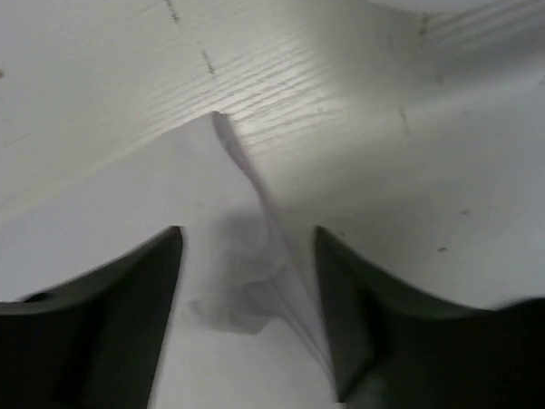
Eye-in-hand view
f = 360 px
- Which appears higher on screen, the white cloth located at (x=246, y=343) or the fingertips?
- The fingertips.
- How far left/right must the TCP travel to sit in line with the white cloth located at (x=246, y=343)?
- 4mm to the left.
